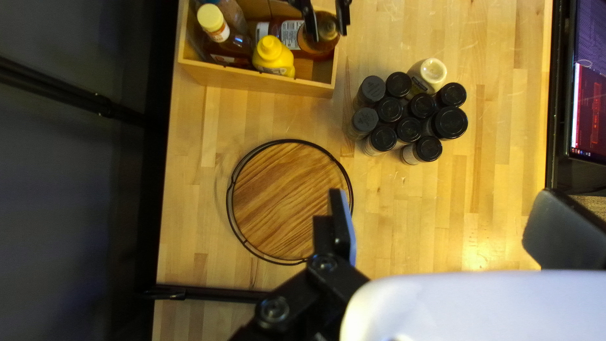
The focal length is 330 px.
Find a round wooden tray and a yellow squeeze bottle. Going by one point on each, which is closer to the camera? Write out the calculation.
Round wooden tray: pixel (287, 173), depth ≈ 64.8 cm
Yellow squeeze bottle: pixel (272, 56), depth ≈ 53.7 cm
Depths: 53.7 < 64.8
Answer: yellow squeeze bottle
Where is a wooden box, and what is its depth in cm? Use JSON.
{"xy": [312, 83], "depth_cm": 60.4}
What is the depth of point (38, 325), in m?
0.57
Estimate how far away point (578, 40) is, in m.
0.65
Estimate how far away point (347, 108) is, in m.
0.67
